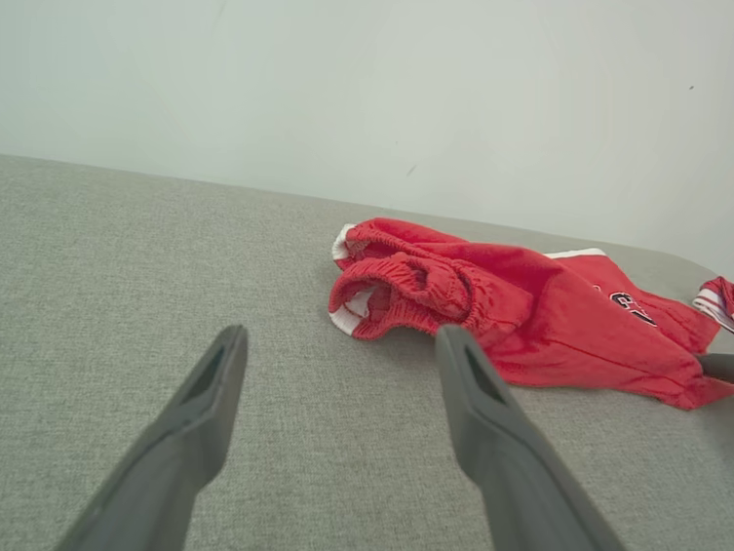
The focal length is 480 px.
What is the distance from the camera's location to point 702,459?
274 mm

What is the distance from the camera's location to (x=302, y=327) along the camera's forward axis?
0.256m

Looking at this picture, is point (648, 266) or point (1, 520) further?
point (648, 266)

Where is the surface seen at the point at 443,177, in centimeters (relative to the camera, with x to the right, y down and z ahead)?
(10.3, -13.3, 66.5)

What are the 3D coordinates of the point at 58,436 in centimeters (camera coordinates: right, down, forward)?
(-11.5, 6.0, 16.7)

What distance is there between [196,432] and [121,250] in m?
0.230

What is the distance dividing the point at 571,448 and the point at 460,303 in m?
0.095

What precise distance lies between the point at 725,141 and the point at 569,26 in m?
0.370

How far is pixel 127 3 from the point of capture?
0.455m

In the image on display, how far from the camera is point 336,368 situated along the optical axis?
0.238 metres

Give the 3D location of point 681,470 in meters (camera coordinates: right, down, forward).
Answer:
(0.171, 0.106, 0.262)

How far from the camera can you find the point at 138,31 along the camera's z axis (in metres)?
0.470

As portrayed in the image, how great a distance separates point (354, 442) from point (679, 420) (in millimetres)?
217

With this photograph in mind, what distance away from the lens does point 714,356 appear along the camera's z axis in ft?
1.050

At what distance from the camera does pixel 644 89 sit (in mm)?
683

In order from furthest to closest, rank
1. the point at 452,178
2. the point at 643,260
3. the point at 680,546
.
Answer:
1. the point at 452,178
2. the point at 643,260
3. the point at 680,546

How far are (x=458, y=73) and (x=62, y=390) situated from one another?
0.556 metres

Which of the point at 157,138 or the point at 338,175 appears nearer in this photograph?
the point at 157,138

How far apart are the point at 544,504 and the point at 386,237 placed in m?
0.213

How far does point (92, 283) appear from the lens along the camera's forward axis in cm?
23.9

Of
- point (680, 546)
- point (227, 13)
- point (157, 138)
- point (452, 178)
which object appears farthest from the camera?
point (452, 178)

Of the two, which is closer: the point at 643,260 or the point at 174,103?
the point at 174,103

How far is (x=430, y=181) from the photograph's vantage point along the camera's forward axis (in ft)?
2.175
